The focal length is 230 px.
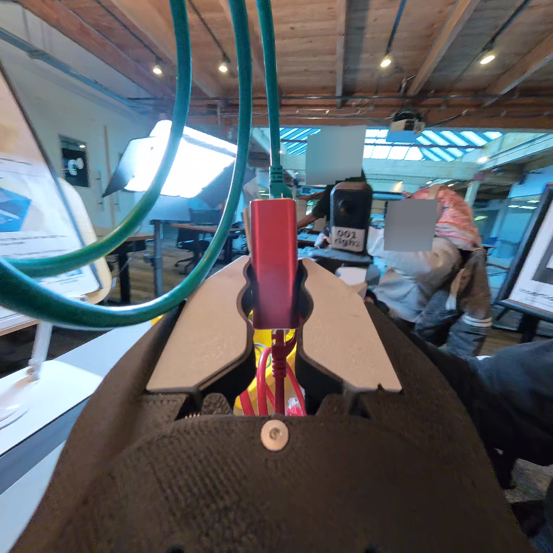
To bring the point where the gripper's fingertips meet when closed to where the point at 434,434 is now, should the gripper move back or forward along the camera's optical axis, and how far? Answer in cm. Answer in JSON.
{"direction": "back", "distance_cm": 9.0}

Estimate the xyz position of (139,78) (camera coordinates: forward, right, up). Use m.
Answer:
(4.352, -2.569, 3.709)

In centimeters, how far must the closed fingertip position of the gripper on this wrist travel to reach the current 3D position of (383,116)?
548.0

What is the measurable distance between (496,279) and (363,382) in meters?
4.244

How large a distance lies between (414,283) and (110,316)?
3.563 feet

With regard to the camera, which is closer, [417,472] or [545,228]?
[417,472]

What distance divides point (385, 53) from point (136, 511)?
16.038 ft

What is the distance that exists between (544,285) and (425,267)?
0.330 meters

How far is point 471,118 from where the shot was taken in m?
4.000

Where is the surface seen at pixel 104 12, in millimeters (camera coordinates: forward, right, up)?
(3140, -2329, 3568)

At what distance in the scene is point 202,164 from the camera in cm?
60.6

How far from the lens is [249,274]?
0.117m

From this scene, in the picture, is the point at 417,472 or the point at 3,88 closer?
the point at 417,472

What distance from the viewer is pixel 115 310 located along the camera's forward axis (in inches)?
2.73

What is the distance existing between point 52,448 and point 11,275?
0.423 meters

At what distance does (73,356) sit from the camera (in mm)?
484

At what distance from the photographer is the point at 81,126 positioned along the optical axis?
13.567 ft

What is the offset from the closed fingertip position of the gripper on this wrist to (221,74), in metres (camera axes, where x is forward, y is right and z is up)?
(4.110, -1.000, 3.690)

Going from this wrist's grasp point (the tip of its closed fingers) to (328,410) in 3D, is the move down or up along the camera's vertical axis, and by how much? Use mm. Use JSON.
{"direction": "down", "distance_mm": 42}

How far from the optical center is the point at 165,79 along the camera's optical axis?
444.7 cm

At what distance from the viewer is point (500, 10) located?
8.322 ft

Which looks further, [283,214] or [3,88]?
[3,88]

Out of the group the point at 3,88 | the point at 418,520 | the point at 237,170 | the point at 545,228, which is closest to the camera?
the point at 418,520

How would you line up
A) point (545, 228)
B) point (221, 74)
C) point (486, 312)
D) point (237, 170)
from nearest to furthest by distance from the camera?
1. point (237, 170)
2. point (545, 228)
3. point (486, 312)
4. point (221, 74)

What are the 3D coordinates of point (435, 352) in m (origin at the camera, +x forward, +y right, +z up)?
(0.378, 0.258, -0.124)

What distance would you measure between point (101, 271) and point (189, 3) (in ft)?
13.808

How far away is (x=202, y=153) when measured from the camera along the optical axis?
55.5cm
